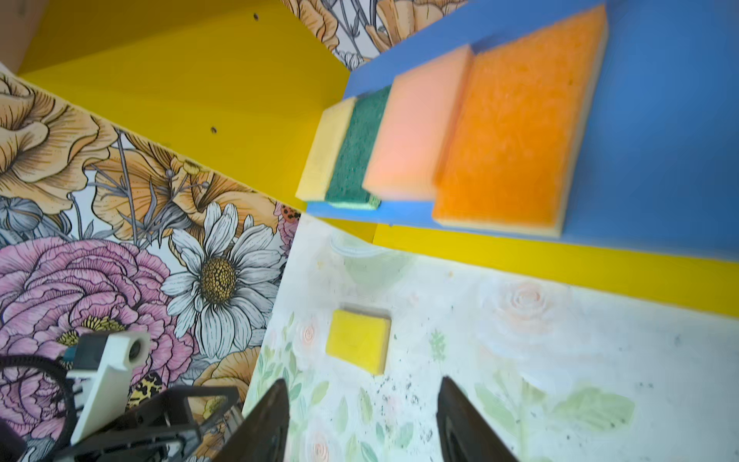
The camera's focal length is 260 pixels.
the spot at x=578, y=435 vs the spot at x=147, y=387 farther - the spot at x=147, y=387
depth to the spot at x=311, y=120 - 34.0cm
the spot at x=171, y=399 rearward offset from the spot at x=467, y=432 - 23.1cm
nearer the camera, the spot at x=392, y=398 or the spot at x=560, y=85 - the spot at x=560, y=85
dist the spot at x=392, y=398 to the spot at x=311, y=120 - 35.7cm
